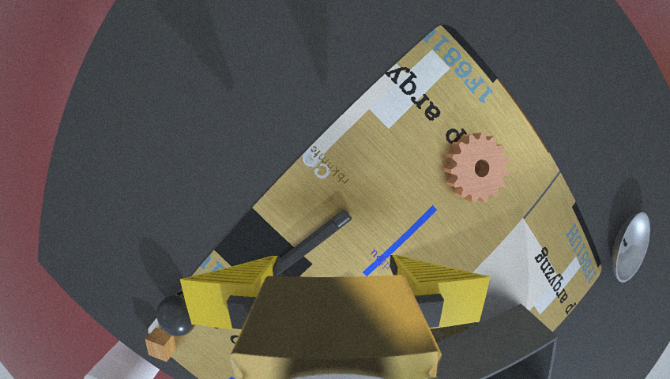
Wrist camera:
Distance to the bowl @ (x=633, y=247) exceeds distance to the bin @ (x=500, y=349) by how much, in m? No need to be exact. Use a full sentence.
The bowl @ (x=633, y=247) is more remote from the camera than the bin @ (x=500, y=349) by 0.03 m.

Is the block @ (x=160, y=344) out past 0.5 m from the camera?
no

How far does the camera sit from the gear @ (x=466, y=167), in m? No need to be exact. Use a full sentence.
The estimated depth of the gear @ (x=466, y=167) from the camera is 0.21 m.

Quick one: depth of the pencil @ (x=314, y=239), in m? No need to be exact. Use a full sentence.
The camera sees the pencil @ (x=314, y=239) at a depth of 0.22 m.

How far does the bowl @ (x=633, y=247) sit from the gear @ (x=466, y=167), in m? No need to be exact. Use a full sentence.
The distance separating the gear @ (x=466, y=167) and the bowl @ (x=633, y=247) is roughly 0.33 m.

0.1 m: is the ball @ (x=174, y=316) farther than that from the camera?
yes

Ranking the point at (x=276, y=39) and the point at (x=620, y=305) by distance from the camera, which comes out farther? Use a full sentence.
Of the point at (x=276, y=39) and the point at (x=620, y=305), the one farther from the camera is the point at (x=620, y=305).

